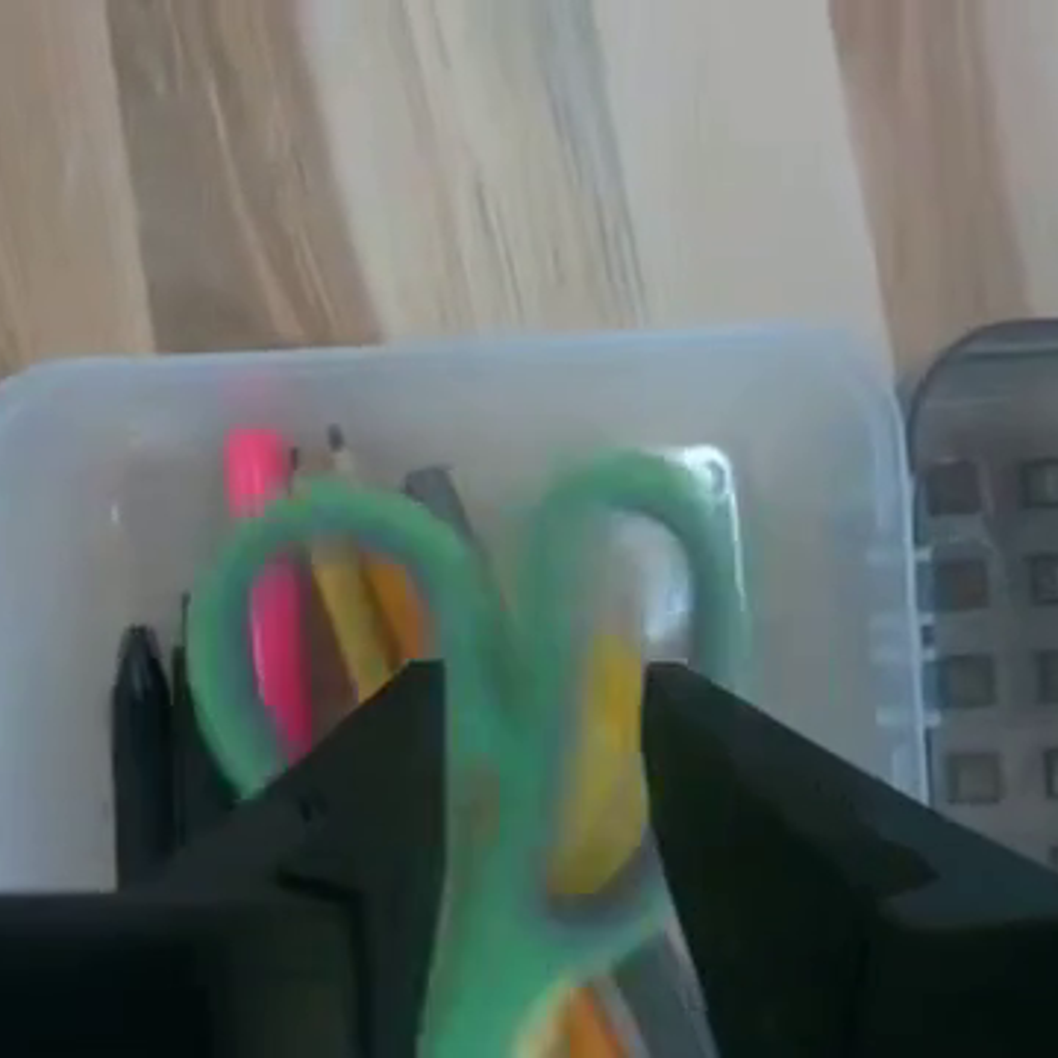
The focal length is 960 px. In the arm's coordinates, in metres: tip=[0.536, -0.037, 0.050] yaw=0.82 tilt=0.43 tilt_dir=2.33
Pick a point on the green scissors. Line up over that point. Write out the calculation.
Green scissors: pixel (527, 941)
Going straight down, the gripper lands at: (513, 669)
Error right in the image ≈ 0.001 m
Error up in the image ≈ -0.041 m
Image right, in the arm's axes = (cos(yaw), sin(yaw)) = (cos(0.82), sin(0.82)) = (0.682, 0.731)
Image up, in the arm's axes = (-sin(yaw), cos(yaw)) = (-0.731, 0.682)
Move = error right × image right + error up × image up = 0.001 × (0.682, 0.731) + (-0.041) × (-0.731, 0.682) = (0.031, -0.027) m
Goal = tip + move = (0.536, -0.037) + (0.031, -0.027) = (0.567, -0.064) m
Length of the move = √(0.031² + (-0.027)²) = 0.041 m
Lined up before moving (within 0.02 m)? 0.041 ≥ 0.02, so no
